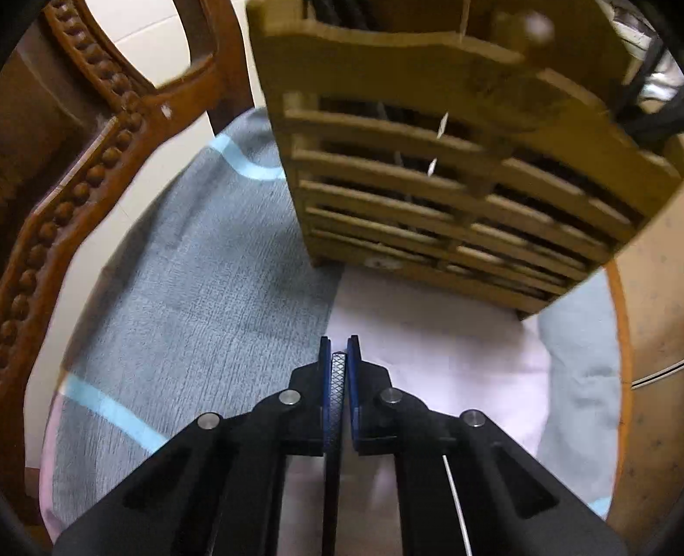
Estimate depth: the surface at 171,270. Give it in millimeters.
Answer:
The camera is 154 mm from the surface at 171,270.
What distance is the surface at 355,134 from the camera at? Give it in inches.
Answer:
The camera is 2.8 in from the surface at 355,134.
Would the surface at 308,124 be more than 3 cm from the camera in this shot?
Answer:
yes
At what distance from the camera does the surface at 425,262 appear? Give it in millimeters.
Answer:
Depth: 122 mm.
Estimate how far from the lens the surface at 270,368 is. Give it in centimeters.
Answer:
It's 12.8 cm away.
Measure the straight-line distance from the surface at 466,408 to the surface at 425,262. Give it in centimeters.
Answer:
Roughly 7.8 cm.
